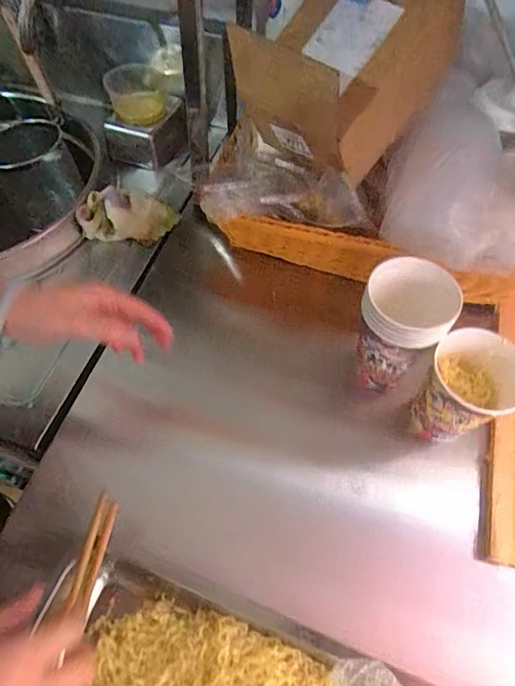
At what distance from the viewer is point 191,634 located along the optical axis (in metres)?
0.354

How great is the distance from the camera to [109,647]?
35.6cm

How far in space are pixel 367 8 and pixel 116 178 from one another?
1.444ft

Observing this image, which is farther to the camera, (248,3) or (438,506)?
(438,506)

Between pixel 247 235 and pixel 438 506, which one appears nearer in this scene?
pixel 247 235

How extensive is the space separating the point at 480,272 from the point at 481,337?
105 millimetres

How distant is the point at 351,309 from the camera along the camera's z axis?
2.039 feet

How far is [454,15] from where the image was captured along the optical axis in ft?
1.394

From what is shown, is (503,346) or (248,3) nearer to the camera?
(503,346)

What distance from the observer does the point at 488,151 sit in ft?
1.807

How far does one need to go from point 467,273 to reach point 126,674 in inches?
19.56

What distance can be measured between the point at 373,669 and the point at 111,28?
2.896 ft

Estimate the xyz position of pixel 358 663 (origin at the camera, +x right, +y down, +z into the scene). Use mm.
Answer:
(77, 242, 332)

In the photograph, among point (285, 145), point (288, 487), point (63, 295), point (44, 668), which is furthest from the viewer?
point (288, 487)

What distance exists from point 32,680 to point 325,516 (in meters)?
2.204

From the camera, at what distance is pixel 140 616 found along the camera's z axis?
371 mm

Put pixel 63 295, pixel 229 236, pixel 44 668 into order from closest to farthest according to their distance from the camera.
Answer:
pixel 44 668
pixel 63 295
pixel 229 236

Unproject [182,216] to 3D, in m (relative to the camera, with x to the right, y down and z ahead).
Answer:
(-0.106, -0.179, 0.622)

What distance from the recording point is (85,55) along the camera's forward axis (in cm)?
72.4

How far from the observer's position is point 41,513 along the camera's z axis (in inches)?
21.51

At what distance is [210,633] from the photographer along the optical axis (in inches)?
13.80

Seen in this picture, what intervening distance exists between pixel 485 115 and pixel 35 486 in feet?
2.327

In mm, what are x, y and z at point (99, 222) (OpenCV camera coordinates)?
(-223, -170, 618)
